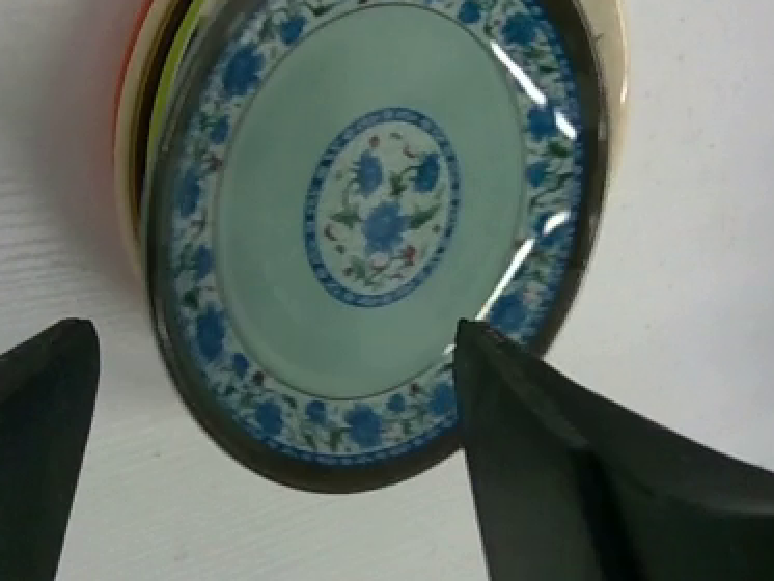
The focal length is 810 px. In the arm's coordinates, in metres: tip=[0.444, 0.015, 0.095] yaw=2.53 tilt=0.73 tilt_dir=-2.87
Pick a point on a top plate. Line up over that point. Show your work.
Top plate: at (380, 187)
Spot straight below the gripper: (194, 272)
Error right in the picture ≈ 0.056 m
Error up in the picture ≈ 0.010 m
Picture right, in the arm's axes = (cos(yaw), sin(yaw)) = (cos(2.53), sin(2.53)) = (-0.819, 0.574)
Picture up, in the arm's axes = (-sin(yaw), cos(yaw)) = (-0.574, -0.819)
Move = error right × picture right + error up × picture up = 0.056 × (-0.819, 0.574) + 0.010 × (-0.574, -0.819) = (-0.052, 0.024) m
Goal = tip + move = (0.444, 0.015) + (-0.052, 0.024) = (0.392, 0.039) m
Distance to move = √((-0.052)² + 0.024²) = 0.057 m
Lined up to begin with (within 0.02 m)? 0.057 ≥ 0.02, so no
